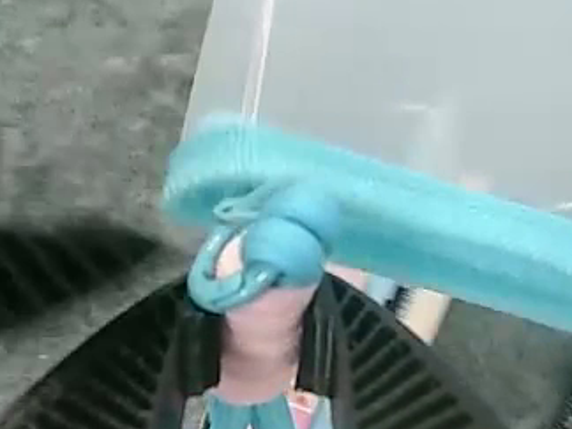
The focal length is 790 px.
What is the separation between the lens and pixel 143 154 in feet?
0.767

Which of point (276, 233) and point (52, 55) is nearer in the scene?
point (276, 233)

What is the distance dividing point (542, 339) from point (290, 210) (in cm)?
14.7

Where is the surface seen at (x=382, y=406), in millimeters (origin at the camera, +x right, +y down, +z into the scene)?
(12, 24, 102)

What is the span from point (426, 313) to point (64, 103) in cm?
12.2

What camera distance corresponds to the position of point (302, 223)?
0.404 ft

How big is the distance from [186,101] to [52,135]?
0.130 ft

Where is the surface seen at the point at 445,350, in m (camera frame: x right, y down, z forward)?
(0.048, 0.041, 0.239)

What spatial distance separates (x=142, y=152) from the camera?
0.767 feet

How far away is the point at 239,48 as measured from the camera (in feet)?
0.777

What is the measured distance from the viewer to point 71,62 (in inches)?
9.22

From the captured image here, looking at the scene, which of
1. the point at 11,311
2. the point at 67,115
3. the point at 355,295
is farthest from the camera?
the point at 67,115

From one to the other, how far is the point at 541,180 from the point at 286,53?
0.280ft

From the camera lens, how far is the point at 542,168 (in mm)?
238

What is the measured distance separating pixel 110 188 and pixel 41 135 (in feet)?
0.082

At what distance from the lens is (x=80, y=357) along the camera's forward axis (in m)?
0.109

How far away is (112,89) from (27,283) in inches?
5.54

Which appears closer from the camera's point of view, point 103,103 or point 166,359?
point 166,359

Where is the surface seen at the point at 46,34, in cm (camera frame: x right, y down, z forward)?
(-7.0, -5.3, 23.4)

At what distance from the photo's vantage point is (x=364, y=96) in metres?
0.232

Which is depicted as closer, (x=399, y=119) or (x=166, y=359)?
(x=166, y=359)

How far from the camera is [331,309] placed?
12.4 cm

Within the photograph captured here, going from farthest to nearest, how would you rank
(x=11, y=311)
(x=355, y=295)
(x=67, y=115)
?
1. (x=67, y=115)
2. (x=355, y=295)
3. (x=11, y=311)
